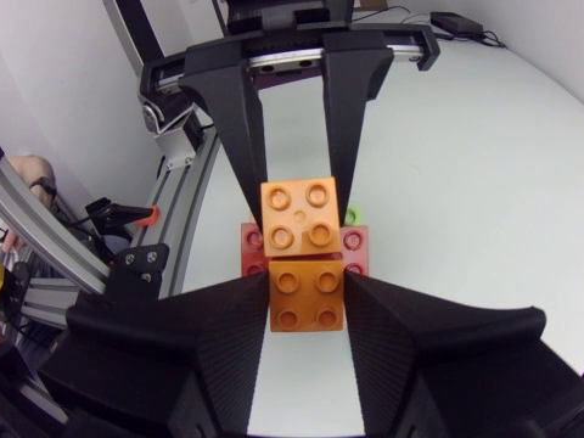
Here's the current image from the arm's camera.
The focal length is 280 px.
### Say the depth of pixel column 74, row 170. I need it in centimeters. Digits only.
101.4

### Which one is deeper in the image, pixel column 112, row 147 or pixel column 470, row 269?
pixel column 112, row 147

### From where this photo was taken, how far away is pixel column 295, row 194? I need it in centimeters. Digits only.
11.3

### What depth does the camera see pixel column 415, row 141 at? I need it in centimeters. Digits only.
38.0

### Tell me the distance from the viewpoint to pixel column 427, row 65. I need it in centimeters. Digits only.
12.1

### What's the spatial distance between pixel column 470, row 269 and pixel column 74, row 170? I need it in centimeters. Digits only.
147.8

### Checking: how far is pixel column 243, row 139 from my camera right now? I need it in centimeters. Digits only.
11.2

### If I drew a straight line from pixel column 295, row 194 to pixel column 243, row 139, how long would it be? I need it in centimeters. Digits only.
3.2

